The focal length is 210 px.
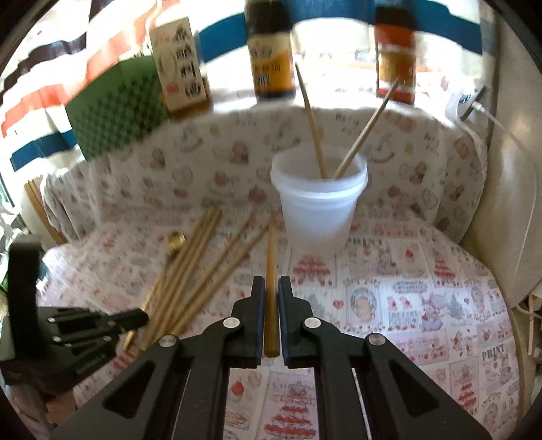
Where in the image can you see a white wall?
(508, 203)

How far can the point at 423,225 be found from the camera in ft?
0.828

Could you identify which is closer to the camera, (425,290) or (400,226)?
(425,290)

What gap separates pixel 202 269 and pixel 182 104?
0.226 meters

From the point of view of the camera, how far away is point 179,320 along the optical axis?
0.623 ft

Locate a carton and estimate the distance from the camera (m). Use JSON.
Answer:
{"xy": [179, 64], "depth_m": 0.191}

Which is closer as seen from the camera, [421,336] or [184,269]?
[421,336]

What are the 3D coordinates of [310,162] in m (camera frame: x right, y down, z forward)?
(0.044, -0.074, 0.226)

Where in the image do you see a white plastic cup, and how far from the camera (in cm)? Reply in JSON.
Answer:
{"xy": [318, 216], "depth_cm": 18.9}

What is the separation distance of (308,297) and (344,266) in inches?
2.20

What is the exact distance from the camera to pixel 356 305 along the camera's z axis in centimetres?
18.3

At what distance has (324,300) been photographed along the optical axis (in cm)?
19.3

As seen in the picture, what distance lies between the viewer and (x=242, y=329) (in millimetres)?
75

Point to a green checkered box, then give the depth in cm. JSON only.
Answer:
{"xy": [115, 105], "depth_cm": 19.1}

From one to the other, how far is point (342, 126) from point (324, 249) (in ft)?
0.489

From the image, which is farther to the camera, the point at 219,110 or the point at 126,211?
the point at 126,211

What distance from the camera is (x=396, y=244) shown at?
0.232 m

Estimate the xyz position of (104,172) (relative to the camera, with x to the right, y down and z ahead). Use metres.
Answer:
(-0.321, -0.108, 0.295)

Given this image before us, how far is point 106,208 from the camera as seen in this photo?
14.24 inches

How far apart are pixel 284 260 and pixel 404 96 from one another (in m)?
0.283

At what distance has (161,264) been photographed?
25.2cm
